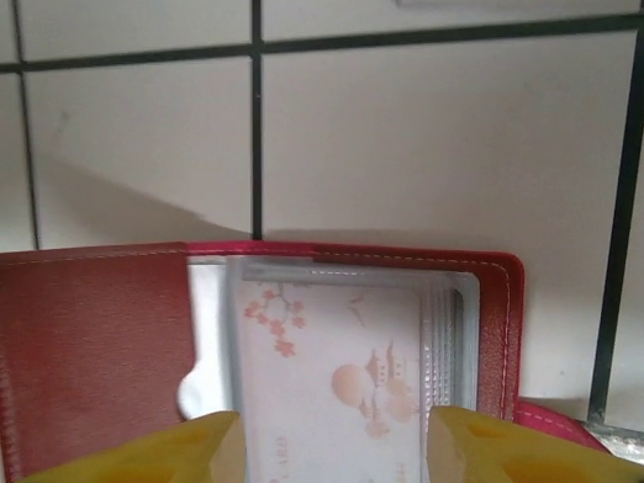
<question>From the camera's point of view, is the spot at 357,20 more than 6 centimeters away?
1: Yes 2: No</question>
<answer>1: Yes</answer>
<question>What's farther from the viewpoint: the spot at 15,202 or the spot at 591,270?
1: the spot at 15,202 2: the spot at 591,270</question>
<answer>1: the spot at 15,202</answer>
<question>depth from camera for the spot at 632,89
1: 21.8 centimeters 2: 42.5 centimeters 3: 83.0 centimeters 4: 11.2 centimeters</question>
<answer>4: 11.2 centimeters</answer>
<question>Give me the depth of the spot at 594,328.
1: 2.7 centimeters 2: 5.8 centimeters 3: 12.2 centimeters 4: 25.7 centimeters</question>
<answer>3: 12.2 centimeters</answer>
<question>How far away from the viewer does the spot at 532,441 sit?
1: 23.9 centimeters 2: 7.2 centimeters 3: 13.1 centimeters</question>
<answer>2: 7.2 centimeters</answer>
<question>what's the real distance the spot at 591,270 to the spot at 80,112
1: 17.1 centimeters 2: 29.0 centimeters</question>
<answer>1: 17.1 centimeters</answer>
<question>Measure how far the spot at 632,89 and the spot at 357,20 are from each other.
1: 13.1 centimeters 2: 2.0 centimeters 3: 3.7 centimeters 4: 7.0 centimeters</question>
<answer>4: 7.0 centimeters</answer>
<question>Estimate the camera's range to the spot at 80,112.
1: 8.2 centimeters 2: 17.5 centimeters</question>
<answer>2: 17.5 centimeters</answer>
